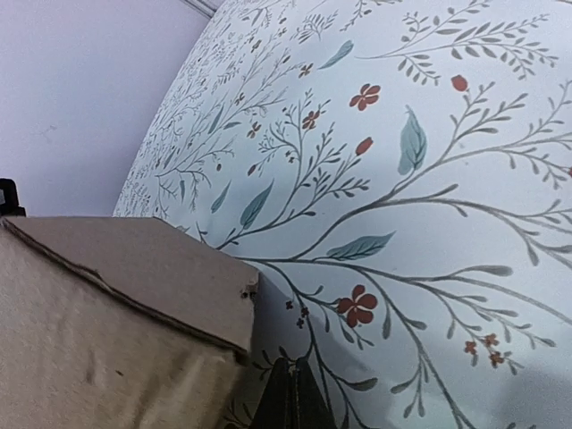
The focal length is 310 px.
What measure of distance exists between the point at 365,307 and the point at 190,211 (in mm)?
177

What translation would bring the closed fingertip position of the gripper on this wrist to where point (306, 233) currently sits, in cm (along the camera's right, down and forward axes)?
(0.7, -4.3, 4.0)

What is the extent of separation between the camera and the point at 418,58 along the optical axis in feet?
0.389

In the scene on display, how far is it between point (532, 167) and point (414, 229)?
0.147ft

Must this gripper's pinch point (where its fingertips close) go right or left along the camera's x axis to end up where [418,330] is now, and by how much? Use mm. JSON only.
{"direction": "right", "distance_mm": 39}

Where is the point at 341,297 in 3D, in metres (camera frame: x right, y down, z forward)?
(0.020, 0.031, 0.108)

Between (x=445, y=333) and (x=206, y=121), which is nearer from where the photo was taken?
(x=445, y=333)

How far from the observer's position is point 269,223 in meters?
0.155

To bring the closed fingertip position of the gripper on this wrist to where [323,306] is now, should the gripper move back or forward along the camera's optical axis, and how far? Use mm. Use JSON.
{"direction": "forward", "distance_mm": 20}

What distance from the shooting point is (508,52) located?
85 mm

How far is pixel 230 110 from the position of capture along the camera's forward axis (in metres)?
0.257

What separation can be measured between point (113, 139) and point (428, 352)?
2.225 feet

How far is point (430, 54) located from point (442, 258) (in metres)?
0.092

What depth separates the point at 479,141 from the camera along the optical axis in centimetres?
8.7

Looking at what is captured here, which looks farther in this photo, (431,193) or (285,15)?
(285,15)

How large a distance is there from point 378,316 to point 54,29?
77.1 centimetres

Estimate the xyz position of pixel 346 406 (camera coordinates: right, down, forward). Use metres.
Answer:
(0.014, 0.047, 0.063)

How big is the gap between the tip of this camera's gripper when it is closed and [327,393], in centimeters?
1.7

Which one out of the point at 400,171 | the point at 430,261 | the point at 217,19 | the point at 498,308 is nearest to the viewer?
the point at 498,308

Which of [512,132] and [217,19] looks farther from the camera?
[217,19]

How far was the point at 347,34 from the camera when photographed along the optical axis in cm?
16.7

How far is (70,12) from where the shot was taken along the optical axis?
45.4cm

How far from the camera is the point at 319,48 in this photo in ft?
0.609

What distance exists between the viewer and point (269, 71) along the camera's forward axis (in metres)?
0.229

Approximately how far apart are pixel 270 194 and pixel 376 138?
2.63 inches

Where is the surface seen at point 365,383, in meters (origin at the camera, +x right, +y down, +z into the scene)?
(0.026, 0.056, 0.088)

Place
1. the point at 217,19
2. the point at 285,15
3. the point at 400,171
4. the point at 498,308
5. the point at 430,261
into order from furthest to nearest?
the point at 217,19, the point at 285,15, the point at 400,171, the point at 430,261, the point at 498,308
